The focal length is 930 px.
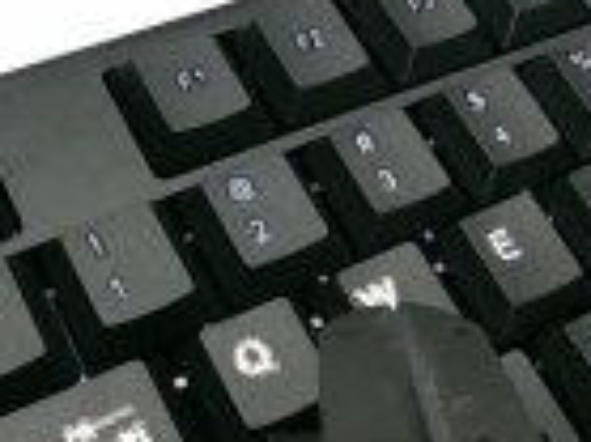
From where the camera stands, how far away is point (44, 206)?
121 mm

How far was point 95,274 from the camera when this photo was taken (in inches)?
4.44

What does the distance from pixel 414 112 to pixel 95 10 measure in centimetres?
6.2

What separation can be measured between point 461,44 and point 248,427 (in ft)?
0.222

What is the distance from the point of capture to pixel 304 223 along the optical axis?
4.71 inches

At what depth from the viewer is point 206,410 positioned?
0.109 meters

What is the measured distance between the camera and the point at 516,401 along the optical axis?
8.0 centimetres

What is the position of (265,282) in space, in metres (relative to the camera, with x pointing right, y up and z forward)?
(-0.004, -0.008, 0.117)

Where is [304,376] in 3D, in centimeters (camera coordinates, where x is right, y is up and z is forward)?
(0.1, -1.9, 10.9)

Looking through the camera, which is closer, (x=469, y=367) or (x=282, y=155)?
(x=469, y=367)

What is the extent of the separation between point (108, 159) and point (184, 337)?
28mm

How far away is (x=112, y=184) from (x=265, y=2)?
1.51 inches

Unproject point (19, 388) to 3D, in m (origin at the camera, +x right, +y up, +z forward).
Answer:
(-0.032, -0.020, 0.107)

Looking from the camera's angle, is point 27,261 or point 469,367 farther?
point 27,261

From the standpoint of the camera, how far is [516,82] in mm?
136

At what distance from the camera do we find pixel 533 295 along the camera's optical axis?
0.389ft

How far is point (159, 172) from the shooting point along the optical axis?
127mm

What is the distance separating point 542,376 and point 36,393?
0.064 m

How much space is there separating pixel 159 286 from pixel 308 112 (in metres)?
0.035

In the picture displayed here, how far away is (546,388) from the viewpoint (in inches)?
4.64
